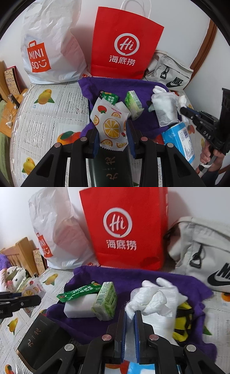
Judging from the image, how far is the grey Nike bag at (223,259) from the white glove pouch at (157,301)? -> 0.238 m
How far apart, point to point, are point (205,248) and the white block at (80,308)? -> 0.325 m
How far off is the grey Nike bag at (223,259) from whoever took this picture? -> 0.196 m
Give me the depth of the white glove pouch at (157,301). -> 0.115 m
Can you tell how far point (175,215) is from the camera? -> 0.311 m
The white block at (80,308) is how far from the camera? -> 0.258 m
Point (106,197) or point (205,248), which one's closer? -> Point (205,248)
